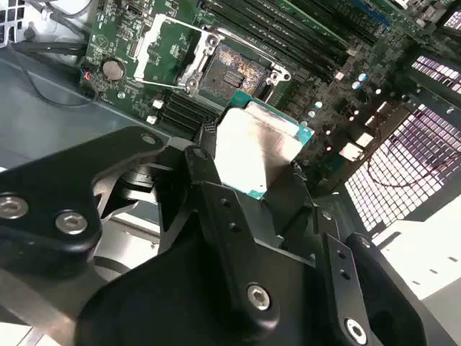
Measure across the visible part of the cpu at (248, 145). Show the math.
Physical size ≈ 4.1 cm
Edge pixels: (216, 127), (283, 165)
Size in the image = √((283 - 216)² + (165 - 127)²) = 77 px
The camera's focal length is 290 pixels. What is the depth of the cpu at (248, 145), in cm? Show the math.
Distance from the camera = focal length · physical size / size in the image = 290 · 4.1 / 77 = 15.4 cm
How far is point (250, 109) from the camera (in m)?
0.139
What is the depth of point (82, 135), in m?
0.262
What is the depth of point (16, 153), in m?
0.209
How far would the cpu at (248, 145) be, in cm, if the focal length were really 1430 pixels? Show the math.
Distance from the camera = focal length · physical size / size in the image = 1430 · 4.1 / 77 = 76.1 cm
